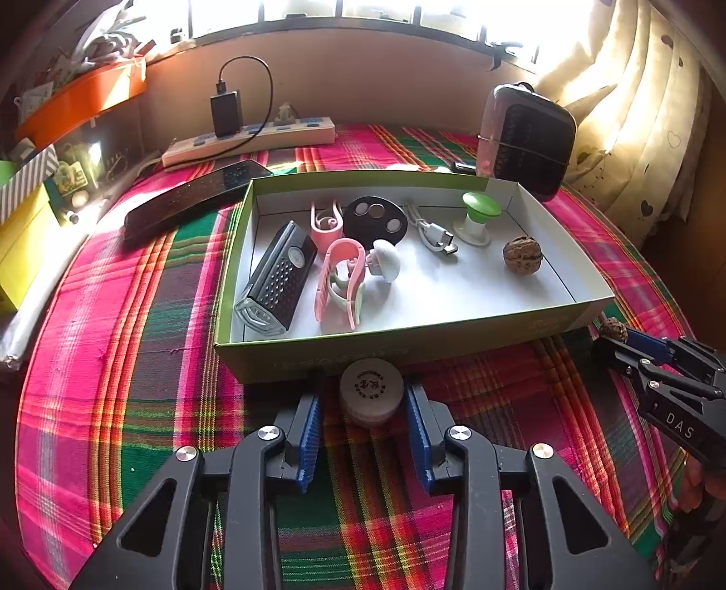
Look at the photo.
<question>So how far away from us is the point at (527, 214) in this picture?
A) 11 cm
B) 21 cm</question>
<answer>B</answer>
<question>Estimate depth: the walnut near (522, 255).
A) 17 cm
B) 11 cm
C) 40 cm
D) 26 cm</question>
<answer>A</answer>
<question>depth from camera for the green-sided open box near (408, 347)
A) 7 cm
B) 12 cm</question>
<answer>B</answer>
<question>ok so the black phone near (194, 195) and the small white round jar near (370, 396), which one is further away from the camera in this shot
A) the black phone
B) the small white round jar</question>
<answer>A</answer>
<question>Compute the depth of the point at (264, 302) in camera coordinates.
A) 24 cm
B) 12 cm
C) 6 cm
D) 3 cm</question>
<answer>B</answer>
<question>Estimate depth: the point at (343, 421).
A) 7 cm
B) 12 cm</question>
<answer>B</answer>
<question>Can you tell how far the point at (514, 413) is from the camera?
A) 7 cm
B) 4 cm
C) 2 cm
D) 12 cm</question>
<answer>D</answer>
